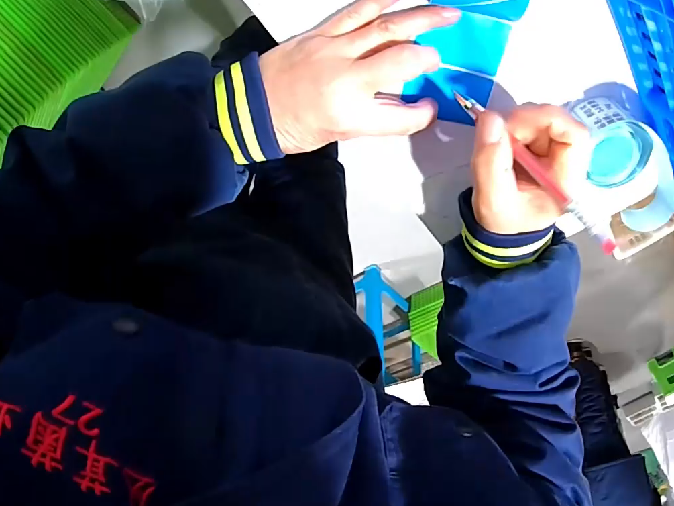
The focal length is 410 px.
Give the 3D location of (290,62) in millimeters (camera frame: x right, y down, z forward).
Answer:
(-32, -110, 223)

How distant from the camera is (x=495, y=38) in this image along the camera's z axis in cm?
22.9

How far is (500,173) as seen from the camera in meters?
0.216

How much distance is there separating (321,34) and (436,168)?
13.7cm

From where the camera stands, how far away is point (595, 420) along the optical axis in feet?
4.577

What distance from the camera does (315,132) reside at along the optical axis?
0.230 m

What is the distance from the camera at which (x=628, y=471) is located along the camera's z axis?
3.886ft

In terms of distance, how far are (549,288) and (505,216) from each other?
0.226 ft

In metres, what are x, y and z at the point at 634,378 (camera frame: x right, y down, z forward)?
(1.919, 0.875, 2.113)

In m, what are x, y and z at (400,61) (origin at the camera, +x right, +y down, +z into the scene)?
(0.030, -0.103, 0.205)

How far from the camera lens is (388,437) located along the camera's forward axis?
213mm

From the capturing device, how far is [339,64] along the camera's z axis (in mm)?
213

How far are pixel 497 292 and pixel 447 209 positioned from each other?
0.301 feet

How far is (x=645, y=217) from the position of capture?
30.8cm

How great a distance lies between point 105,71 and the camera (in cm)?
85.1
